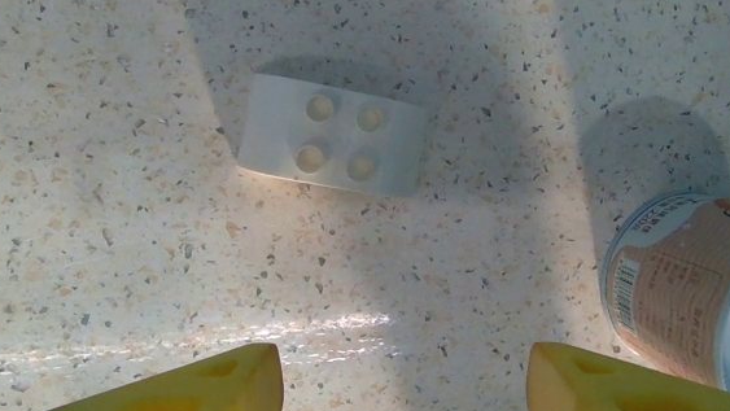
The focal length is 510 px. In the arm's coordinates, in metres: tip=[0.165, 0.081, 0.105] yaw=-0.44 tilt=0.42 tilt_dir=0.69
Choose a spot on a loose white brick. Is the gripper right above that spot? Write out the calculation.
Loose white brick: at (332, 134)
Spot straight below the gripper: (354, 254)
Error right in the picture ~ -0.008 m
Error up in the picture ~ 0.044 m
Picture right, in the arm's axes = (cos(yaw), sin(yaw)) = (cos(-0.44), sin(-0.44)) = (0.905, -0.426)
Picture up, in the arm's axes = (-sin(yaw), cos(yaw)) = (0.426, 0.905)
Move = error right * picture right + error up * picture up = -0.008 * (0.905, -0.426) + 0.044 * (0.426, 0.905) = (0.012, 0.043) m
New position = tip + move = (0.165, 0.081) + (0.012, 0.043) = (0.177, 0.124) m
Length of the move = sqrt(0.012**2 + 0.043**2) = 0.045 m
Lined up (within 0.02 m)? 0.045 >= 0.02, so no
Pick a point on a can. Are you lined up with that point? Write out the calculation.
Can: at (720, 294)
Spot straight below the gripper: (354, 254)
Error right in the picture ~ 0.105 m
Error up in the picture ~ -0.006 m
Picture right, in the arm's axes = (cos(yaw), sin(yaw)) = (cos(-0.44), sin(-0.44)) = (0.905, -0.426)
Picture up, in the arm's axes = (-sin(yaw), cos(yaw)) = (0.426, 0.905)
Move = error right * picture right + error up * picture up = 0.105 * (0.905, -0.426) + (-0.006) * (0.426, 0.905) = (0.092, -0.050) m
New position = tip + move = (0.165, 0.081) + (0.092, -0.050) = (0.257, 0.031) m
Length of the move = sqrt(0.092**2 + (-0.050)**2) = 0.105 m
Lined up (within 0.02 m)? 0.105 >= 0.02, so no
